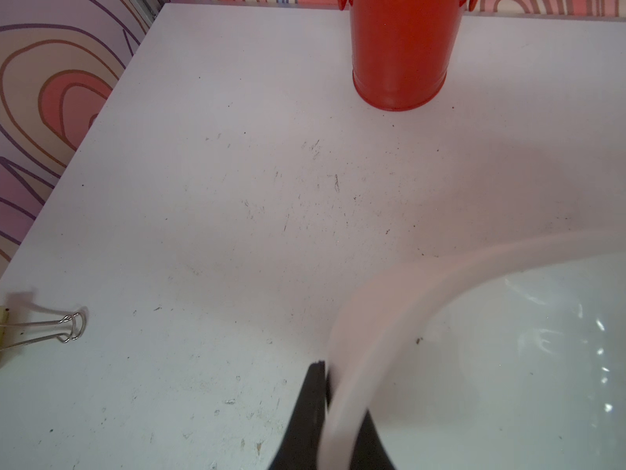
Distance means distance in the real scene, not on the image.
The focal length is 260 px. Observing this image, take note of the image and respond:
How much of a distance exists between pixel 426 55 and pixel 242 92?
7.57 inches

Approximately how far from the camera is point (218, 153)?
274mm

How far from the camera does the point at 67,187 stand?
300 millimetres

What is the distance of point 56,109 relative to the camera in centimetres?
34.3

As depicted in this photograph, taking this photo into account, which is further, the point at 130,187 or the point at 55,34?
the point at 55,34

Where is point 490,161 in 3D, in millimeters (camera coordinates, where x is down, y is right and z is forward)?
(-58, 151, 214)

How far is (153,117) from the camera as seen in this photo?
309 mm

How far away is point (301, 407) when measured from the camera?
73 millimetres

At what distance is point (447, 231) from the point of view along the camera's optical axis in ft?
0.669

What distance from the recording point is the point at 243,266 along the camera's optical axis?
231 millimetres

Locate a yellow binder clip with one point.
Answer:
(11, 341)

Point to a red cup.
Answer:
(398, 53)

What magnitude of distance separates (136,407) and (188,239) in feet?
0.425

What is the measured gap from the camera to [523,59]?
9.34 inches

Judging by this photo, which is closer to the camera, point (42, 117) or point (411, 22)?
point (411, 22)

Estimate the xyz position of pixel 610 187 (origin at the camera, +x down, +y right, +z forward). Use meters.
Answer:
(-0.034, 0.230, 0.189)

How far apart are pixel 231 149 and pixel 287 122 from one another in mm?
63

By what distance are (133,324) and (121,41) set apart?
0.388 meters
